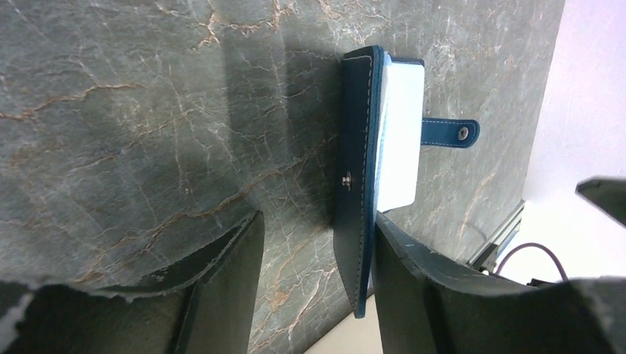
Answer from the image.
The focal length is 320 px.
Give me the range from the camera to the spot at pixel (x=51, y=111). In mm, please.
89 millimeters
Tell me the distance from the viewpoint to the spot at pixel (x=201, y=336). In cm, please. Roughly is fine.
7 centimeters
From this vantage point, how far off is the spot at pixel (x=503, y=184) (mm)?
501 millimeters
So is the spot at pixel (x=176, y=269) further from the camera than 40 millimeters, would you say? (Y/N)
Y
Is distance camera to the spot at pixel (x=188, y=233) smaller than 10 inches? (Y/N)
Y
